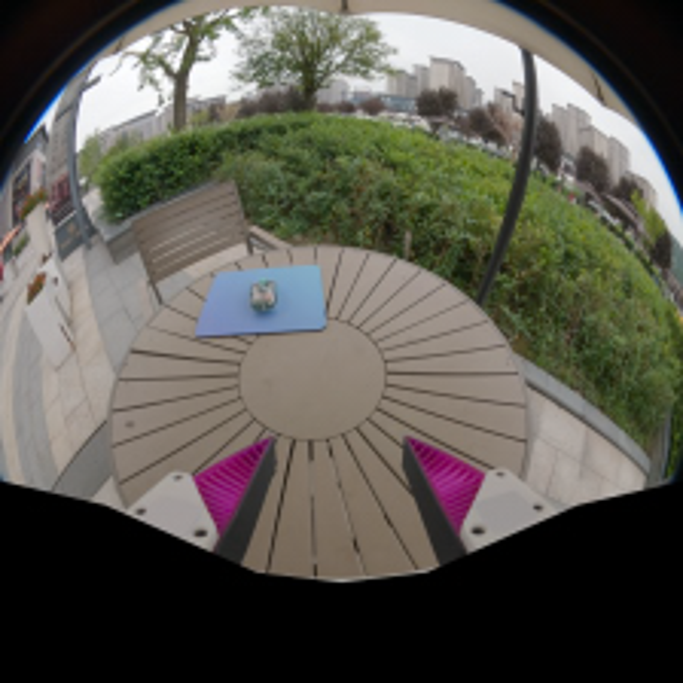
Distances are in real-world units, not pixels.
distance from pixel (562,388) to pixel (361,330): 1719 mm
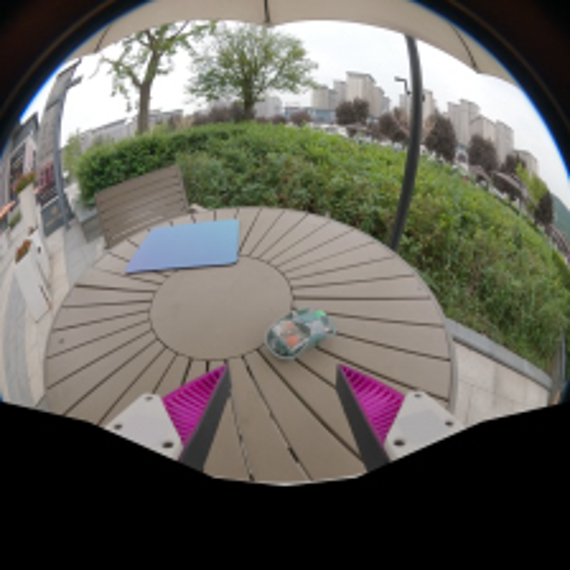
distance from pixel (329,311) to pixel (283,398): 157 mm
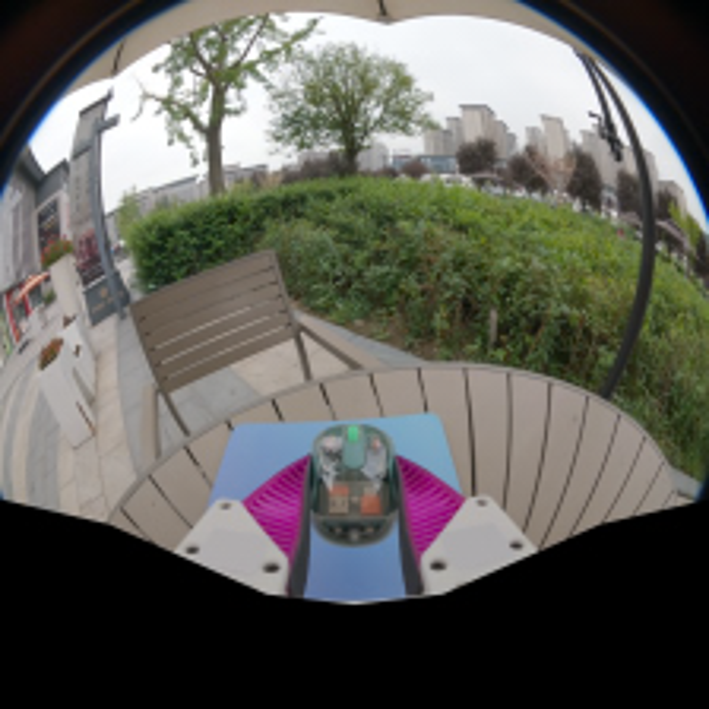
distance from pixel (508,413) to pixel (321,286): 2030 mm
